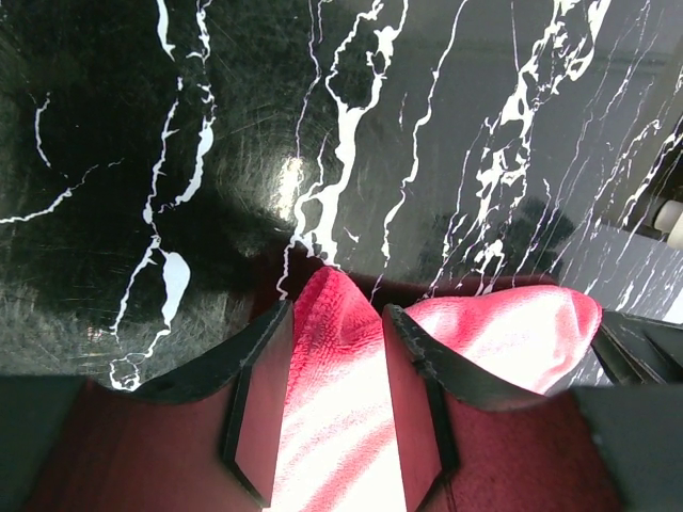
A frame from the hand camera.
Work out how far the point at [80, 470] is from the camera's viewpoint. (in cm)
3.5 centimeters
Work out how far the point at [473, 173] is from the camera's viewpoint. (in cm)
20.2 centimeters
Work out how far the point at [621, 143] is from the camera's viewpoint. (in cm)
28.5 centimeters
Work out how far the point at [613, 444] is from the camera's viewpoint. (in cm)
3.1 centimeters
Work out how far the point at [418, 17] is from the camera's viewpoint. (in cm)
14.6 centimeters
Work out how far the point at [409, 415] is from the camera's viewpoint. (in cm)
9.0 centimeters
